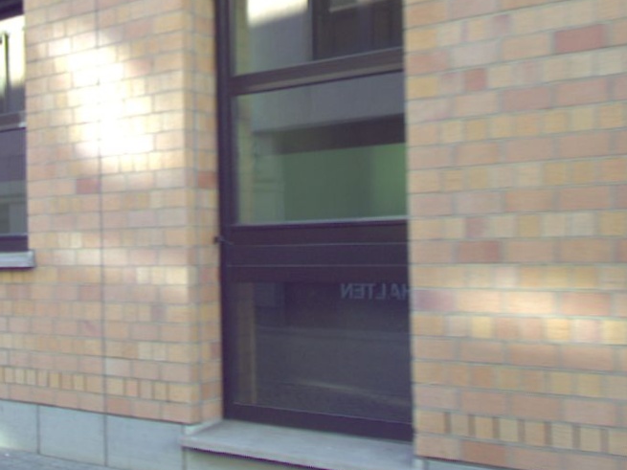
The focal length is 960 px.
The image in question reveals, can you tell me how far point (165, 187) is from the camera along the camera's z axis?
20.3ft

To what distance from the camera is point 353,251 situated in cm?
594

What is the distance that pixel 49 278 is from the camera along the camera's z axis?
667 centimetres

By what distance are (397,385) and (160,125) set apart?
2.17 meters

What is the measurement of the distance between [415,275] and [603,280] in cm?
92

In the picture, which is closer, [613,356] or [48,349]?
[613,356]

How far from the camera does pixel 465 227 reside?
205 inches

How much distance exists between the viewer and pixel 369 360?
6.24 m

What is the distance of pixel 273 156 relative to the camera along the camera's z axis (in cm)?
659

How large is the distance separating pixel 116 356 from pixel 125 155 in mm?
1328

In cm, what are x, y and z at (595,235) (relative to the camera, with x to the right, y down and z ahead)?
(128, 1, 490)

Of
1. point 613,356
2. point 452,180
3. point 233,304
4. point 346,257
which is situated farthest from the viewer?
point 233,304

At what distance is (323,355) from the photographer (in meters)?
6.37

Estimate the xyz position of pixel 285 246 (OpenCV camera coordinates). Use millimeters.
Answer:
(-189, 72, 6142)

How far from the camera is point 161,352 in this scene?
20.2 feet

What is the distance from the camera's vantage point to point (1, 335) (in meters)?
6.93

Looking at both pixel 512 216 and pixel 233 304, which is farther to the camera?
pixel 233 304

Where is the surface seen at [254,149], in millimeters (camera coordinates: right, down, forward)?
(-424, -579, 6747)

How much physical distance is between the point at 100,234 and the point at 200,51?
138 cm

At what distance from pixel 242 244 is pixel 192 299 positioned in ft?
1.60

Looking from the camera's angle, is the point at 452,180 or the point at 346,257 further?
the point at 346,257

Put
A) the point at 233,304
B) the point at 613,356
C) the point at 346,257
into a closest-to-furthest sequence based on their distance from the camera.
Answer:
the point at 613,356
the point at 346,257
the point at 233,304

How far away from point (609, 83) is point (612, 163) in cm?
36
